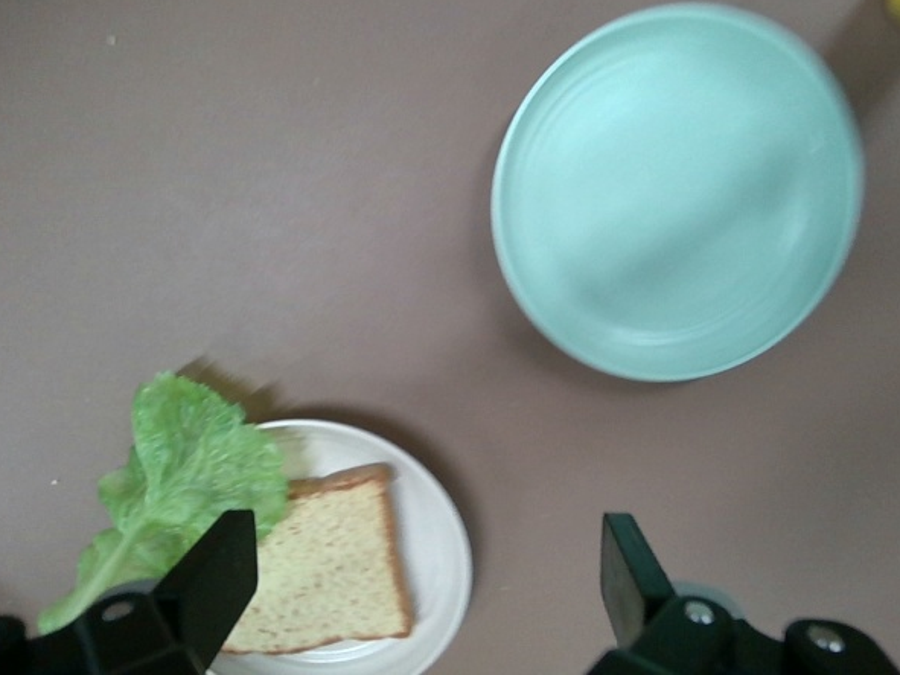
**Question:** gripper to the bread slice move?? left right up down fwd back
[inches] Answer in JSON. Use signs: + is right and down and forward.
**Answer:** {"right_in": -3.0, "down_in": 4.7, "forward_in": 7.3}

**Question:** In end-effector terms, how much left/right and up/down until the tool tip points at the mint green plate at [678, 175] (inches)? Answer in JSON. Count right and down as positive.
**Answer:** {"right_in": 5.1, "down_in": -4.6}

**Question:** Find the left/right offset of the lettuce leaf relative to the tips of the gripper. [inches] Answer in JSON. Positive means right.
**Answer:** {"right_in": -5.6}

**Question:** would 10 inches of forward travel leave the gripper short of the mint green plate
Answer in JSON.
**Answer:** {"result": false}

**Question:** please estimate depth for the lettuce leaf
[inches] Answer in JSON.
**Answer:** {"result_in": 13.1}

